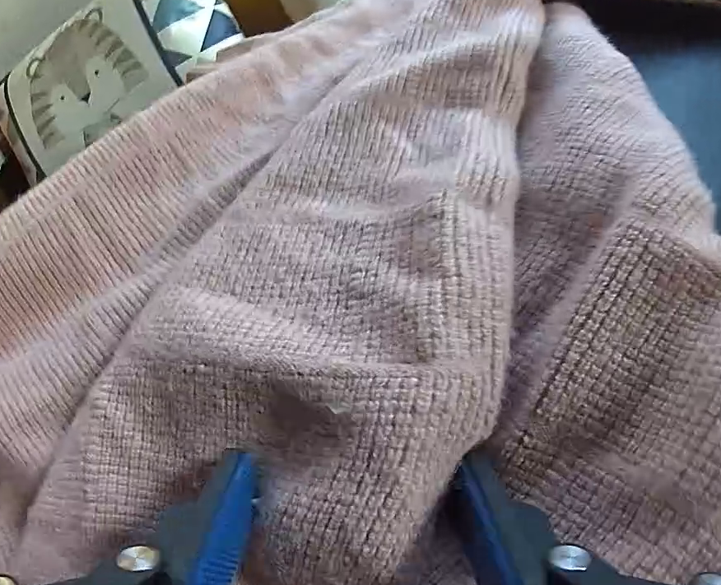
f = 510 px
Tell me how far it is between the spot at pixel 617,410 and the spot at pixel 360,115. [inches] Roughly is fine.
About 5in.
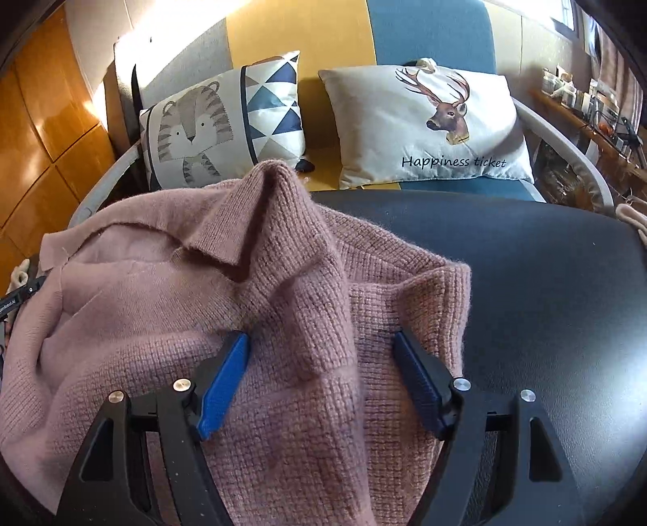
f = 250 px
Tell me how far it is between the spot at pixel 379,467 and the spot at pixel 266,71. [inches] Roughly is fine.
About 26in.
